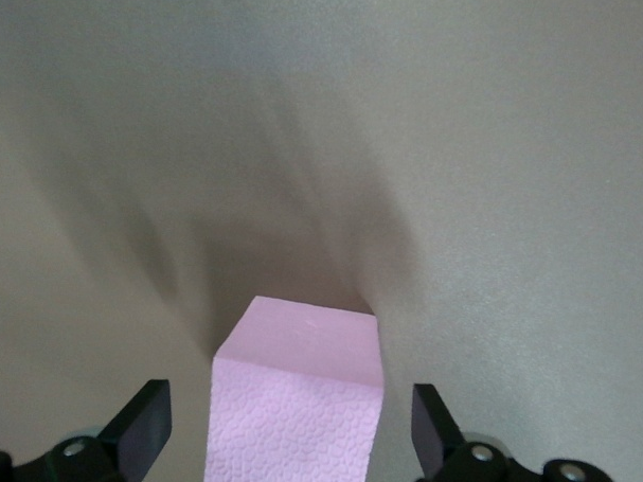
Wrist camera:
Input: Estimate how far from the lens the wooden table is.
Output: I can't see the wooden table here.
Input: please estimate depth for the pink block
Output: 5.6 inches
